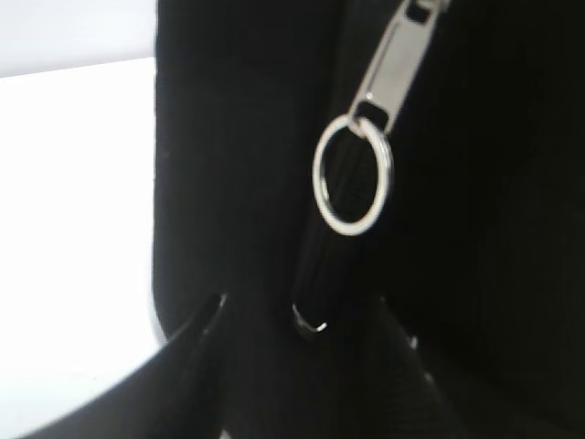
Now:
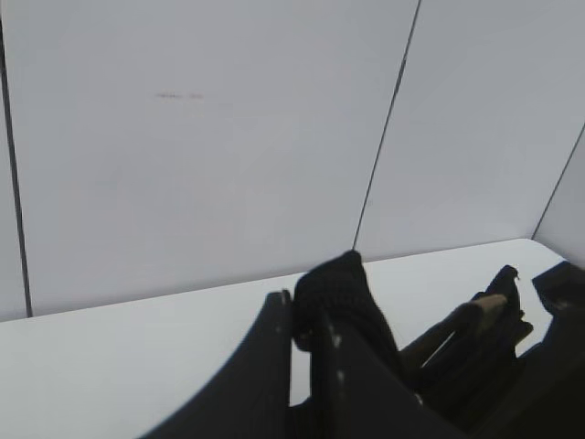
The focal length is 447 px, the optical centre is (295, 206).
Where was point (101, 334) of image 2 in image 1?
out of view
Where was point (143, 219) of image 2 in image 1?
out of view
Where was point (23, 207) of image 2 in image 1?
out of view
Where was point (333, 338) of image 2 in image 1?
on the gripper
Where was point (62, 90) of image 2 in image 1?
out of view
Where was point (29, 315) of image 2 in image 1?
out of view
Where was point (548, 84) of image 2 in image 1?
out of view
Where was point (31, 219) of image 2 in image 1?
out of view
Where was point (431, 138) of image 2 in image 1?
out of view
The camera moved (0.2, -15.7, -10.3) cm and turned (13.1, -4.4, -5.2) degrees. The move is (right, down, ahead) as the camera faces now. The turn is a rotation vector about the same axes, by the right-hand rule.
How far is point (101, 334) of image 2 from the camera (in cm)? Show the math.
Match in image 1: out of view, so can't triangulate
Depth by eye ≈ 45.9 cm
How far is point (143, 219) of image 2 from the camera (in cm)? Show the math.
Match in image 1: out of view, so can't triangulate
Depth by eye ≈ 48.5 cm
